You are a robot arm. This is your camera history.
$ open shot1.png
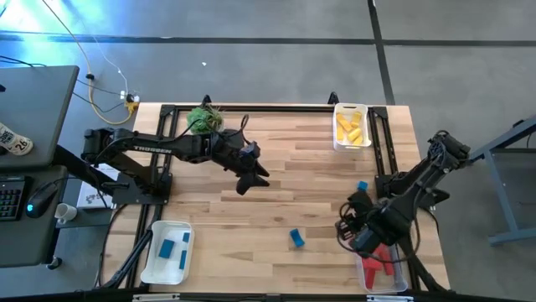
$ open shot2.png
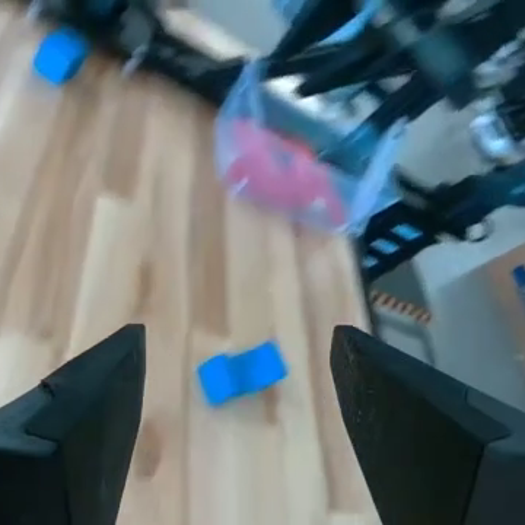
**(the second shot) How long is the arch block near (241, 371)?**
2.6 inches

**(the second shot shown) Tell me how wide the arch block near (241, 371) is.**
1.3 inches

